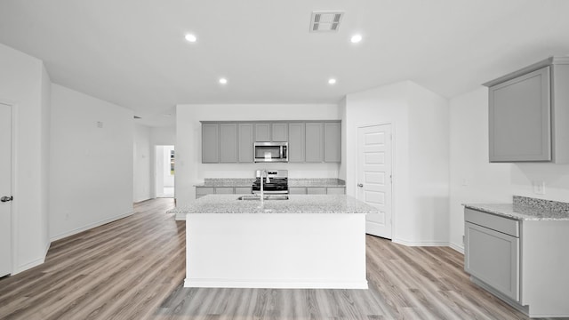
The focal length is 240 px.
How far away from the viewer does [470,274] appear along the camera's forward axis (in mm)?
2781

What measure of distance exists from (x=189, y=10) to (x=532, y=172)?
3.96 m

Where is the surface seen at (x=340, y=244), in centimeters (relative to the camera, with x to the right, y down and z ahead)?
(62, 92, 267)

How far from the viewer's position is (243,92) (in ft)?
15.6

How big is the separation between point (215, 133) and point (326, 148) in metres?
2.49

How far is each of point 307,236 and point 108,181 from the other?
497 centimetres

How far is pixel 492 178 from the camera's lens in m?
3.24

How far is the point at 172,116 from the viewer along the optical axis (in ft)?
23.3

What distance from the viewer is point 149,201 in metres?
8.48

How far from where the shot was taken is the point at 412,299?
247 cm

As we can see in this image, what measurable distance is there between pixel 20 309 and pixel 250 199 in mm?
2374

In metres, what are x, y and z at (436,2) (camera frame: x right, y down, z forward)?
(1.32, -1.37, 2.12)

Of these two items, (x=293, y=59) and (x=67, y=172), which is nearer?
(x=293, y=59)

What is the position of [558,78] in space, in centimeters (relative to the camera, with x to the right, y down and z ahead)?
(244, -72, 218)

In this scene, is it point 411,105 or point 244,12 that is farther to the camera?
point 411,105

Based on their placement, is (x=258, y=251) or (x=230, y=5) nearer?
(x=230, y=5)

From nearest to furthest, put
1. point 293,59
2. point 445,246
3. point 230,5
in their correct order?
1. point 230,5
2. point 293,59
3. point 445,246

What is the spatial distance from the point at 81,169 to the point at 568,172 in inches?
280

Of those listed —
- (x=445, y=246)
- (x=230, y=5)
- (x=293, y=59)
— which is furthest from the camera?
(x=445, y=246)

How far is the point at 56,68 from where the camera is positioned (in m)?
3.56

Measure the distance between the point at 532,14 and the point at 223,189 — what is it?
16.3 ft

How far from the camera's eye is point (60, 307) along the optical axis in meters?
2.34

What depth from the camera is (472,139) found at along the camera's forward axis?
3594 millimetres
